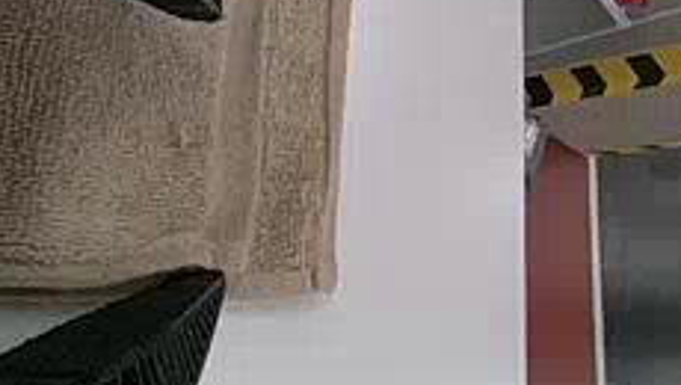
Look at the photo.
**Question:** Tell me how far into the scene pixel column 652, row 232 sits, measured from the camera. I need it in m.
**Answer:** around 3.58m

**Question:** What depth would a depth sensor at the camera report for pixel column 649, row 232 in m?
**Answer:** around 3.55m

**Question:** Depth to the towel near column 78, row 114, please. I need it in m.
**Answer:** around 0.18m

